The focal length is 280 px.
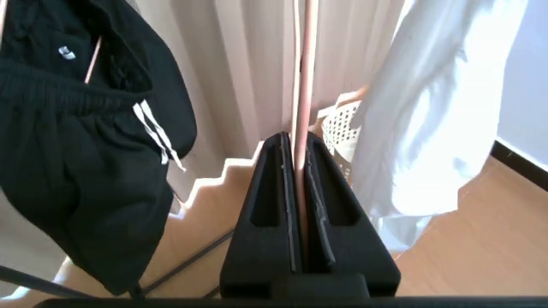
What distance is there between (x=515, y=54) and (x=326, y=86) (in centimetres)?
76.5

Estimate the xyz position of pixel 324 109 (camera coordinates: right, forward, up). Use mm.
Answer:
(307, 1583, 248)

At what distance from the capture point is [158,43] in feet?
1.707

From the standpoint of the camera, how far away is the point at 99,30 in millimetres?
407

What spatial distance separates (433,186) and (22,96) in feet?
1.806

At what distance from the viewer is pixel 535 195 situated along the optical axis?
1250 mm

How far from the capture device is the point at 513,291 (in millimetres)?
1028

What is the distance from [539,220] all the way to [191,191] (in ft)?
5.029

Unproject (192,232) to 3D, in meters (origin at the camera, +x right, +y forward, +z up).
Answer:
(-0.346, 1.244, -0.348)

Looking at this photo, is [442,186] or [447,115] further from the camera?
[442,186]

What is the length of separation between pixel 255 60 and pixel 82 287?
3.761 ft

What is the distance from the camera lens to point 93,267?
18.90 inches

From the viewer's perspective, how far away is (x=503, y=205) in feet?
4.046

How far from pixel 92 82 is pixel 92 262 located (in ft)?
0.976

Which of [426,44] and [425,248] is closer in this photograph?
[426,44]

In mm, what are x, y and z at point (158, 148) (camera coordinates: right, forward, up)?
(-194, 490, 10)

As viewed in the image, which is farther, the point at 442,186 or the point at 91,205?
the point at 442,186

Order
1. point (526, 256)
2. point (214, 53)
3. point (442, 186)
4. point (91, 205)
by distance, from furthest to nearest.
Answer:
1. point (526, 256)
2. point (214, 53)
3. point (442, 186)
4. point (91, 205)

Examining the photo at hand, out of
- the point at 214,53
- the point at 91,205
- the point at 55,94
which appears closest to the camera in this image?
the point at 55,94

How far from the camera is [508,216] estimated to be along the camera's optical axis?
120.2cm

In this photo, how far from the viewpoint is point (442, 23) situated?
34.6cm

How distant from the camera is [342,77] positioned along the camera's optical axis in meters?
1.467

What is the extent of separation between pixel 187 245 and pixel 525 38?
1571 millimetres
